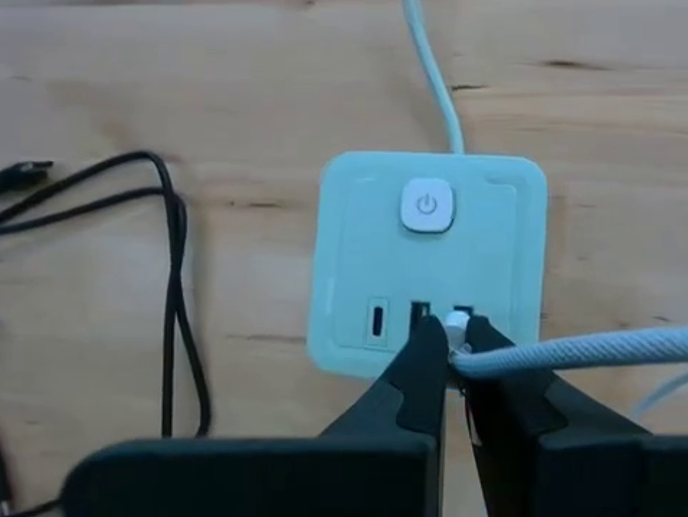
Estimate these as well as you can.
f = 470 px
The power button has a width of 1.5 cm.
